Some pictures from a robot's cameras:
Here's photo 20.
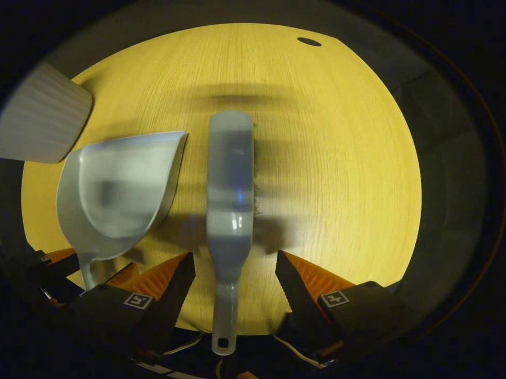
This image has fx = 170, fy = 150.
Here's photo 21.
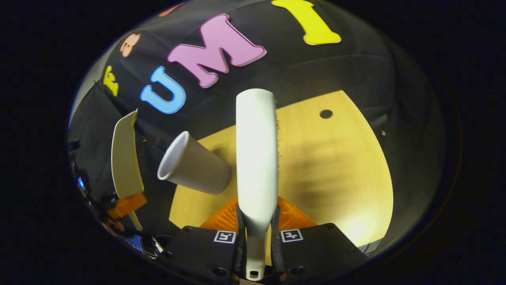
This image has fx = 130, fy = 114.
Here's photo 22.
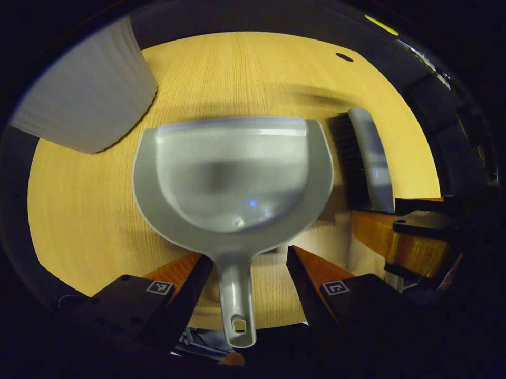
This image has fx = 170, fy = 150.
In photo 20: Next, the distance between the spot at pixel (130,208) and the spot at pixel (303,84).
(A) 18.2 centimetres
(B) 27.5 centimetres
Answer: B
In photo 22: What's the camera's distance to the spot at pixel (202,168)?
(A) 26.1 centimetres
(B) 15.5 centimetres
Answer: B
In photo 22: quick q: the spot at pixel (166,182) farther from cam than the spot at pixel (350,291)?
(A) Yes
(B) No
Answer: A
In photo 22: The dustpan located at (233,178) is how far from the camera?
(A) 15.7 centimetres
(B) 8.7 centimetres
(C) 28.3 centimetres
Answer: A
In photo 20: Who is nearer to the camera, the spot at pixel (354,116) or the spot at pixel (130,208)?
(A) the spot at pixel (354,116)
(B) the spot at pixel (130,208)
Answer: B
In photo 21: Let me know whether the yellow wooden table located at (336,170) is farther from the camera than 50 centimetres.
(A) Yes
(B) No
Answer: B
